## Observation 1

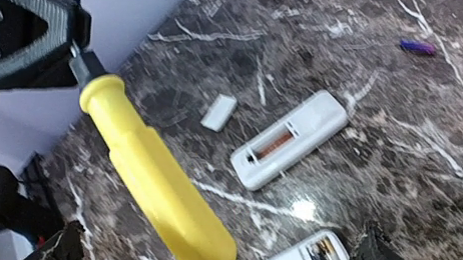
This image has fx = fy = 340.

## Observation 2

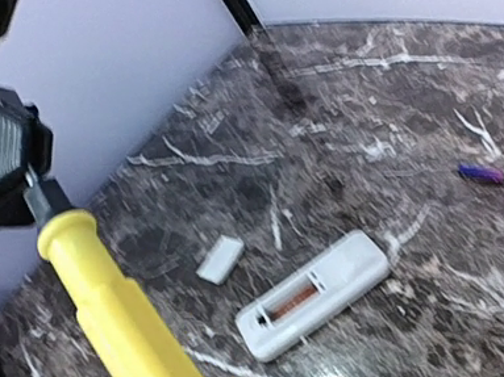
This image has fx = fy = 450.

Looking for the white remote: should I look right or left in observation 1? right
